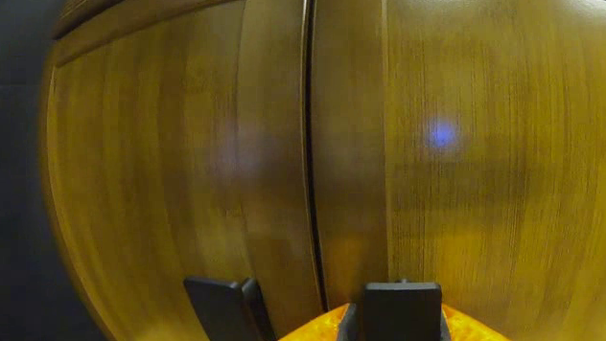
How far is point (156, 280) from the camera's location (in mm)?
174

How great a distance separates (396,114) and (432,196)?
3.9 cm

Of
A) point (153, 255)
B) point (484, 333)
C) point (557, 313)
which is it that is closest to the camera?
point (484, 333)

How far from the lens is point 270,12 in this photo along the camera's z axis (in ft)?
0.377

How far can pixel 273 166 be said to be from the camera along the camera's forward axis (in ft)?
0.415

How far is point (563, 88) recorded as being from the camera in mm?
86

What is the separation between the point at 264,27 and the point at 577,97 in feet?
0.449

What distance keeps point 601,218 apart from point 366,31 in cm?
14.2

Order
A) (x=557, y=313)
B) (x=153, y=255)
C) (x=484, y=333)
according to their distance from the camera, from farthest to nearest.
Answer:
(x=153, y=255) > (x=557, y=313) > (x=484, y=333)

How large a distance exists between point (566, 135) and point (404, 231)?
8.4 cm

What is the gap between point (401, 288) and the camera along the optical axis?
4.02 inches

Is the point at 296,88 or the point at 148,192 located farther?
the point at 148,192

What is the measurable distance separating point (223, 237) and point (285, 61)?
0.093 metres

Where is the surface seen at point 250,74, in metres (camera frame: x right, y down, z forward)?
(-0.024, -0.045, 0.123)

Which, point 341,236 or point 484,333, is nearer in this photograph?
point 484,333

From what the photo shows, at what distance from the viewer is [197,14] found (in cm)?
12.8

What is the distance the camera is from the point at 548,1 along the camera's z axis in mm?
79

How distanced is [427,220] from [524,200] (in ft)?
0.140

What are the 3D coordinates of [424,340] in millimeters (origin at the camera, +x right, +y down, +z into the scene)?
(43, 78, 98)

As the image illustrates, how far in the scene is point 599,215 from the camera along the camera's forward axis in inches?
3.47

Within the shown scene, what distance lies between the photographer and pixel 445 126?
10.5 centimetres

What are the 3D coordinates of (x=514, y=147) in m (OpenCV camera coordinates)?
(0.081, -0.011, 0.098)

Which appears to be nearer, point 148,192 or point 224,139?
point 224,139
